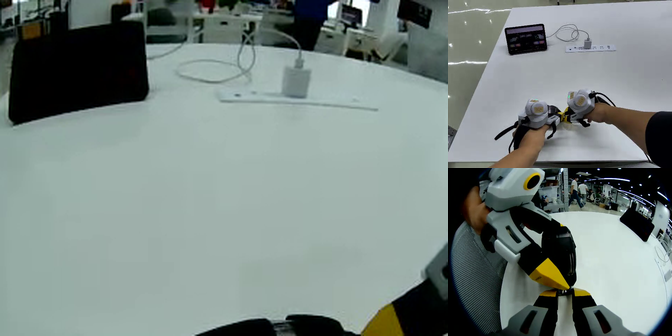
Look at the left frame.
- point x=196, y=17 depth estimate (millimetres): 3148
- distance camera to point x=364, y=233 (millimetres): 222
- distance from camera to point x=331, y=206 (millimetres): 251
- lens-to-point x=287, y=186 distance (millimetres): 272
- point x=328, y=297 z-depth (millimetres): 171
